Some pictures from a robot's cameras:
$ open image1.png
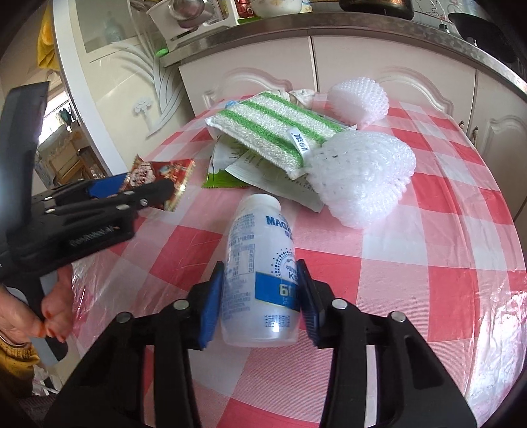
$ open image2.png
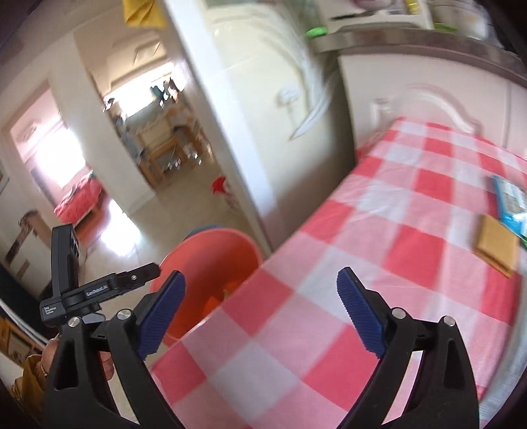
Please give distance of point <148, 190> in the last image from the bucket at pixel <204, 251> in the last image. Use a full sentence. Measured point to point, point <148, 190> in the last image and the bucket at pixel <204, 251> in the last image are 204.3 cm apart.
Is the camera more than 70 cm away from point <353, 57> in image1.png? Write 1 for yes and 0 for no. 0
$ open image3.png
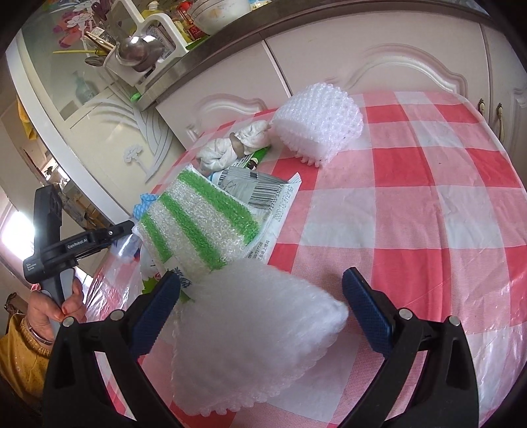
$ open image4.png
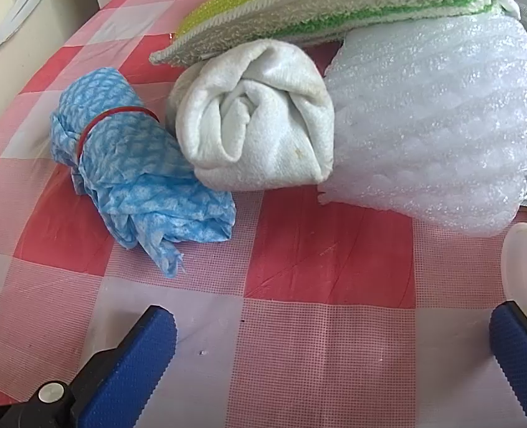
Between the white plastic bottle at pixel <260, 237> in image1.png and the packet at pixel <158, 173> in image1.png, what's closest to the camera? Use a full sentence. Between the white plastic bottle at pixel <260, 237> in image1.png and the packet at pixel <158, 173> in image1.png, the one more in the foreground is the white plastic bottle.
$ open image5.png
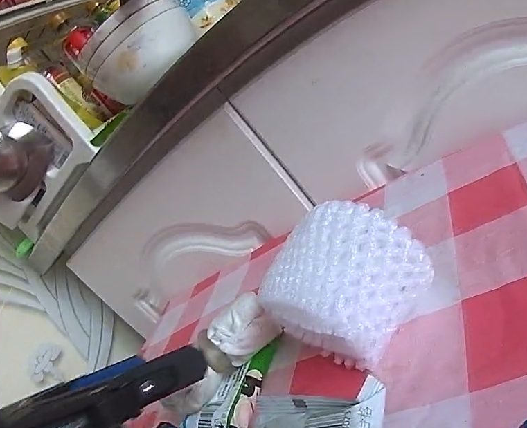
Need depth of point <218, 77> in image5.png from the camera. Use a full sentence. Looking through the camera, point <218, 77> in image5.png is about 35.6 cm away.
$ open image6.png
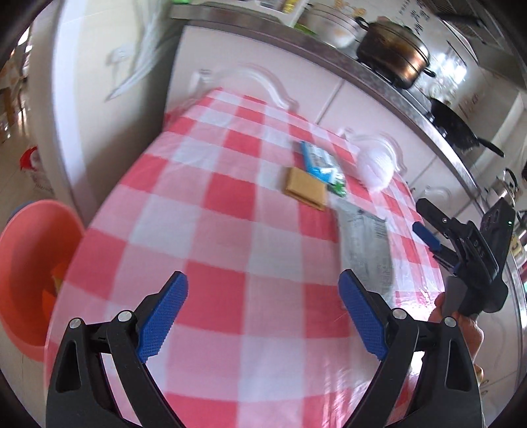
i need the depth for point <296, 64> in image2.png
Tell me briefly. Point <296, 64> in image2.png sits 39.3 cm from the camera.
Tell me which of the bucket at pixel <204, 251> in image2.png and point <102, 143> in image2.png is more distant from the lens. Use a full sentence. Of the bucket at pixel <204, 251> in image2.png and point <102, 143> in image2.png, the one sitting further away is point <102, 143> in image2.png.
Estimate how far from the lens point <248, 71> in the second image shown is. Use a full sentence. Measured from the camera, point <248, 71> in the second image shown is 33.9 cm away.
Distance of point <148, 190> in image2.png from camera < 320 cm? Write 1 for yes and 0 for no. 1
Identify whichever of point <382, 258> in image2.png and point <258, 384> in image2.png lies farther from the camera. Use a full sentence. From the camera's viewpoint, the farther of point <382, 258> in image2.png and point <258, 384> in image2.png is point <382, 258> in image2.png.
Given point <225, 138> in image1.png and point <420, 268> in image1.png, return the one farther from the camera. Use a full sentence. Depth comparison of point <225, 138> in image1.png and point <420, 268> in image1.png: the farther is point <225, 138> in image1.png.
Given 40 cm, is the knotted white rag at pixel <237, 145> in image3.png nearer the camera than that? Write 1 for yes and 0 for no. 1
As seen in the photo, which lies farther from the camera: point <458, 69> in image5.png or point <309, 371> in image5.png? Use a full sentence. Of the two, point <458, 69> in image5.png and point <309, 371> in image5.png, the farther is point <458, 69> in image5.png.
